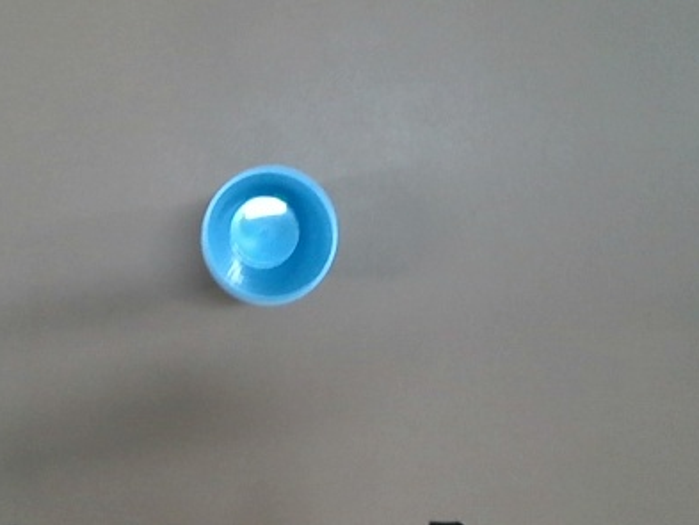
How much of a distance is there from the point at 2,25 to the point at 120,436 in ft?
1.06

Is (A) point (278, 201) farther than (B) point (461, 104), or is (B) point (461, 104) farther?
(B) point (461, 104)

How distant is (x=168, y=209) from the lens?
51.3cm

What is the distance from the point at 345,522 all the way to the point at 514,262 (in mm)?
246

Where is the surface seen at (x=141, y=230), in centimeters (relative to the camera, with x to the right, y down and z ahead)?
(-15.8, -2.4, 51.1)

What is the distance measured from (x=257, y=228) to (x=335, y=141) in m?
0.09

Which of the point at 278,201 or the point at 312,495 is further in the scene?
the point at 312,495

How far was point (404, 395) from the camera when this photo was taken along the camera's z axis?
1.801 ft

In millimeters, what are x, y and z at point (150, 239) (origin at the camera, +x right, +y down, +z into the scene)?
(-152, -18, 513)

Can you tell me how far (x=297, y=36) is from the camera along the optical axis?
0.52 metres

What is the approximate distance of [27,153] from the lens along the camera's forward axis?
49.5 cm

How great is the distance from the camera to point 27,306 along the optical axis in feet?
1.64

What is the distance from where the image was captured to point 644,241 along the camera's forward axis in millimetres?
568

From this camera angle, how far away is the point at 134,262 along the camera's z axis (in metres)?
0.51

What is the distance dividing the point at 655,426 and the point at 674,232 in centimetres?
15.7

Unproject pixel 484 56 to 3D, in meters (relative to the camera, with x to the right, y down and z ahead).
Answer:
(0.101, -0.156, 0.541)

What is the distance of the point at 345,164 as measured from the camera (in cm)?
53.1

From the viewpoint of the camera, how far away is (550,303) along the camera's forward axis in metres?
0.56

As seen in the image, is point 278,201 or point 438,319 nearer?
point 278,201

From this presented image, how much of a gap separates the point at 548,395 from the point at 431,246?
0.15 m

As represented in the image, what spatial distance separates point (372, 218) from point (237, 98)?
0.14m
